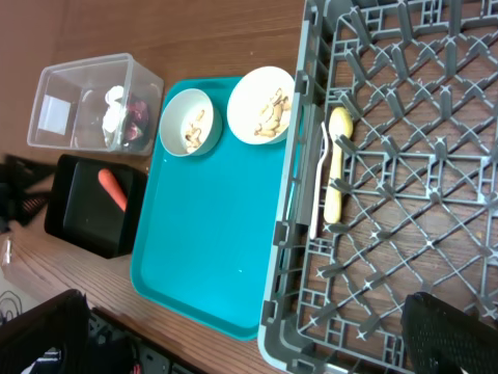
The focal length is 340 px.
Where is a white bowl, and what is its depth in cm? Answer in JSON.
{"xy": [270, 78], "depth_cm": 52.4}
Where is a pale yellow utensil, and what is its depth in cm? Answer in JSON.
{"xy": [341, 126], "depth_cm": 44.3}
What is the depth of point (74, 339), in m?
0.09
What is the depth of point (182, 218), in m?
0.61
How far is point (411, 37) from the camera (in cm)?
42.7
